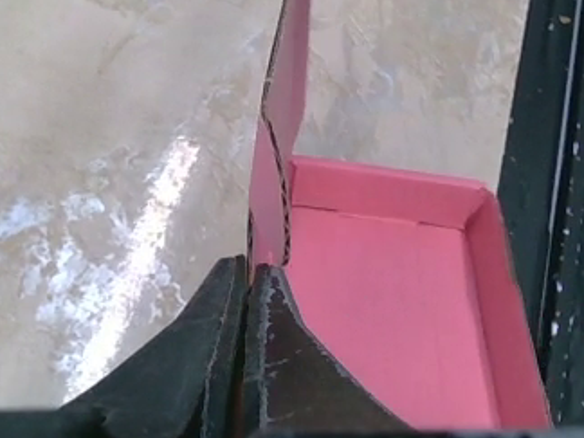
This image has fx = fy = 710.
[request] Tell me how far into the scene the spot at [134, 51] sits, measured from the camera.
[reply] 398 millimetres.
[request] Find the distance between the spot at [408, 237] and the camera.
[reply] 285 millimetres.
[request] Tell me how much more distant the spot at [237, 184] is than the spot at [341, 182].
[reply] 97 millimetres.
[request] depth of the spot at [429, 256]
[reply] 277 millimetres.
